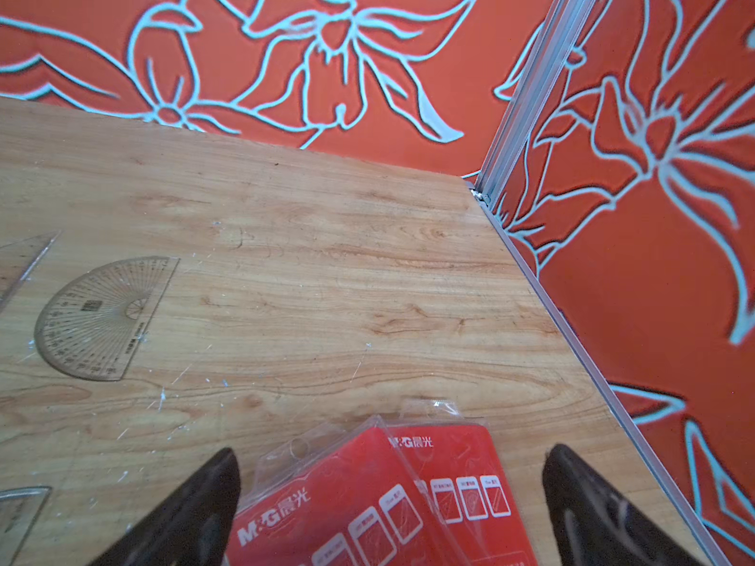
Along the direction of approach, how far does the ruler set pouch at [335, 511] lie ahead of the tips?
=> In the gripper's forward direction, the gap from the tips to the ruler set pouch at [335, 511] measures 22 mm.
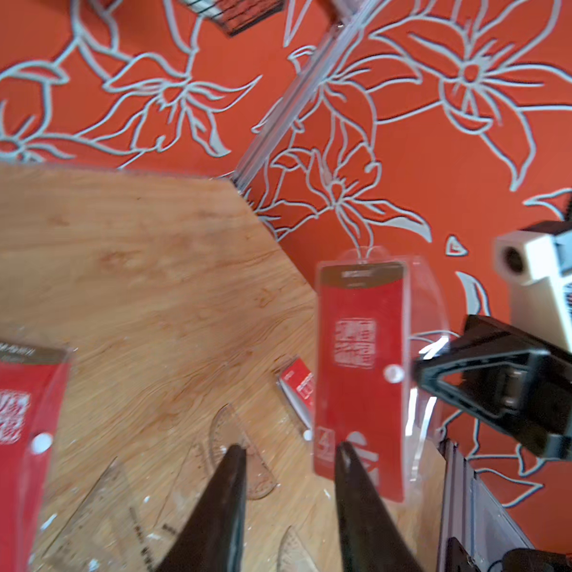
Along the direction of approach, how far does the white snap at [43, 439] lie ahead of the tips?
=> In the gripper's forward direction, the gap from the tips to the white snap at [43, 439] measures 105 mm.
